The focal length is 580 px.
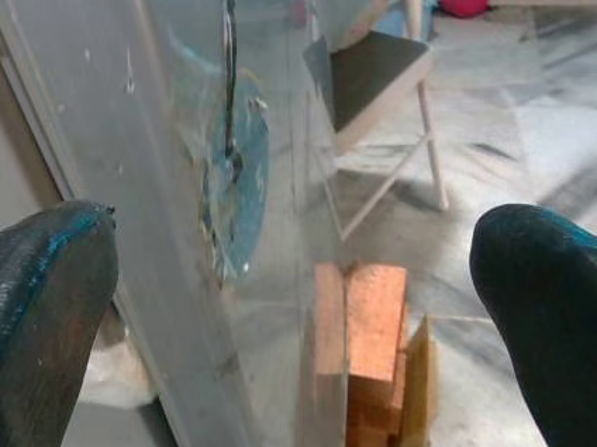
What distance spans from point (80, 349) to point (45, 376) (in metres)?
0.01

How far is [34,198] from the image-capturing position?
0.15 metres

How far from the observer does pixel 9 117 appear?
0.469 feet

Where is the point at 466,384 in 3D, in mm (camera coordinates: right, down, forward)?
(264, 254, 937)

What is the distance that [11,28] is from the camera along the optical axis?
13.2 centimetres

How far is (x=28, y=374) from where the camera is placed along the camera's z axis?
67mm

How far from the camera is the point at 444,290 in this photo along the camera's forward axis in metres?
1.07

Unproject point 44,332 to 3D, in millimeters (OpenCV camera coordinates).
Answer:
(-32, 14, 70)

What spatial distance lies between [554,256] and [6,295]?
73mm

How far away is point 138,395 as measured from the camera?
208 millimetres

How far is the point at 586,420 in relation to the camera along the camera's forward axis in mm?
77

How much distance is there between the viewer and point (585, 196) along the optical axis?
1250mm

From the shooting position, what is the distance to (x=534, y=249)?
0.292 ft

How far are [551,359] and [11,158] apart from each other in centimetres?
13.4

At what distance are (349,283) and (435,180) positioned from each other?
1.413 feet

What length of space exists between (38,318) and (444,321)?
100.7 centimetres

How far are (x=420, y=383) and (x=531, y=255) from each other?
0.85 metres

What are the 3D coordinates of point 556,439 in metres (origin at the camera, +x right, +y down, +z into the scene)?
(0.036, 0.030, 0.084)
